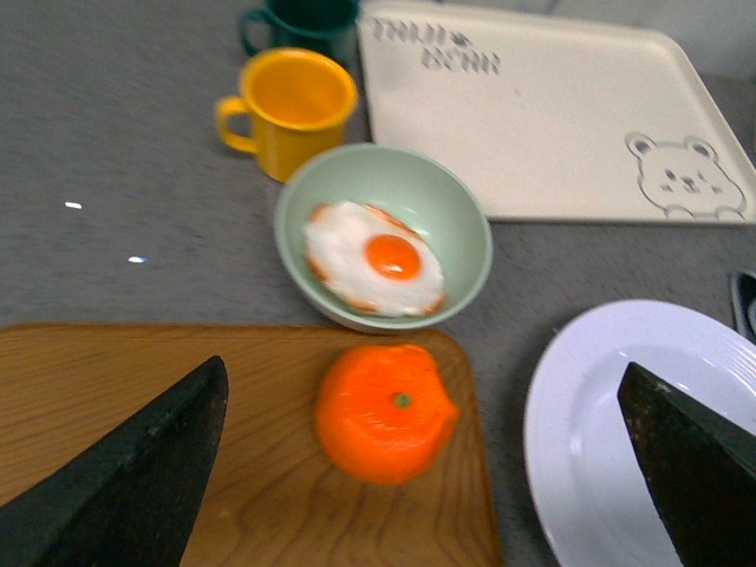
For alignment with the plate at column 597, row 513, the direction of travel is right.
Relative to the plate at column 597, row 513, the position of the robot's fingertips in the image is higher.
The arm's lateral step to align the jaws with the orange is 0.6 cm to the left.
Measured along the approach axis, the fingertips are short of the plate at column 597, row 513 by 9.5 cm.
